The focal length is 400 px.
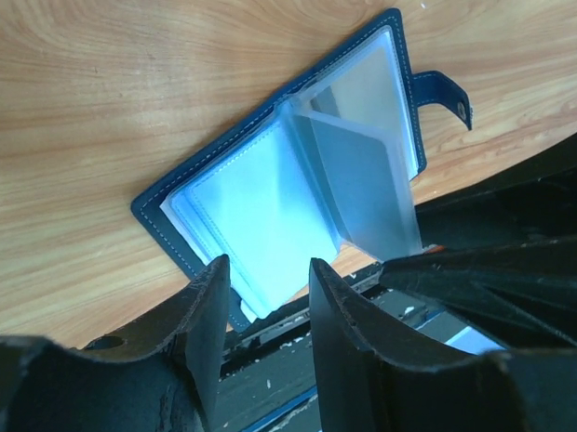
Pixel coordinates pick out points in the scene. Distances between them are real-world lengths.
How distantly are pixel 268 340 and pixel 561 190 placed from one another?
7.21 inches

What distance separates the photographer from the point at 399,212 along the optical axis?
167mm

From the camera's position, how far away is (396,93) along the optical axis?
21.4cm

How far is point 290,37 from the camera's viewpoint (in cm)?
17.3

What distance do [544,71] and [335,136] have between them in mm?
249

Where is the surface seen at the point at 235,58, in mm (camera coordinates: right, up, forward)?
(-21, 64, 162)

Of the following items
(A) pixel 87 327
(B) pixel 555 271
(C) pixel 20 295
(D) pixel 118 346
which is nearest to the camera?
(D) pixel 118 346

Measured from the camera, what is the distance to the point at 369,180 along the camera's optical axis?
170mm

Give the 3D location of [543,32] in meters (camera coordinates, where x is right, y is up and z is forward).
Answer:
(0.183, 0.132, 0.295)

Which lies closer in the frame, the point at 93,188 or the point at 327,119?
the point at 93,188

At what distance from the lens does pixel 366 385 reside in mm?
63

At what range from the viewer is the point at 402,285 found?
6.52 inches

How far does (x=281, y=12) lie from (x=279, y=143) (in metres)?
0.054

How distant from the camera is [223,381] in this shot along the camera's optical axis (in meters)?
0.240

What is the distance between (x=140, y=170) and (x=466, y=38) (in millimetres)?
208

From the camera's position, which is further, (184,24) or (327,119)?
(327,119)

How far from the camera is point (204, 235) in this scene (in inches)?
7.03

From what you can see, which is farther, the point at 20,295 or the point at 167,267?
the point at 167,267

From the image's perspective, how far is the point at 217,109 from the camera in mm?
166

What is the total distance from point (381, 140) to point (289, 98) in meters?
0.049

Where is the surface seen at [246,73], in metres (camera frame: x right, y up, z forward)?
(-0.018, 0.059, 0.168)

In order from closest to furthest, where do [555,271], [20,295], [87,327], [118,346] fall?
[118,346], [555,271], [20,295], [87,327]

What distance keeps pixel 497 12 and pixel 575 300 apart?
0.651 feet
